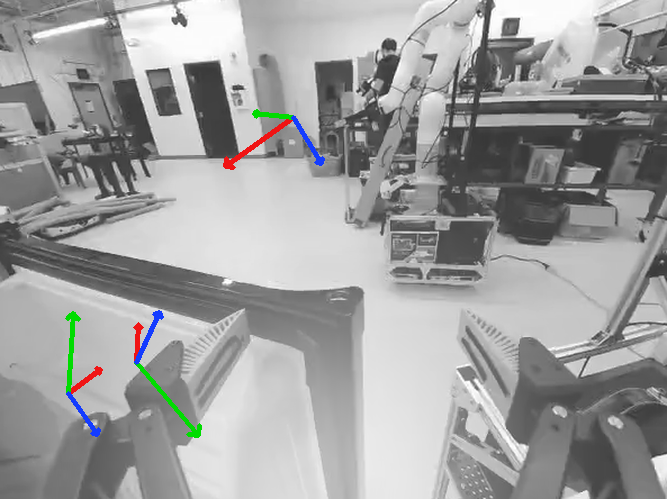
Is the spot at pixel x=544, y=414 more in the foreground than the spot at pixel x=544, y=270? Yes
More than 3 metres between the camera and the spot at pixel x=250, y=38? Yes
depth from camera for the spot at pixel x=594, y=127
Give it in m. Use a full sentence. Measured from the camera, the spot at pixel x=594, y=127 is 1.66 metres away.
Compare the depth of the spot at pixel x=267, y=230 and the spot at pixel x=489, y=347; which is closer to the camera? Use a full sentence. Of the spot at pixel x=267, y=230 and the spot at pixel x=489, y=347, the shallower in depth is the spot at pixel x=489, y=347.
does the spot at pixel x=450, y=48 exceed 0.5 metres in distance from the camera Yes
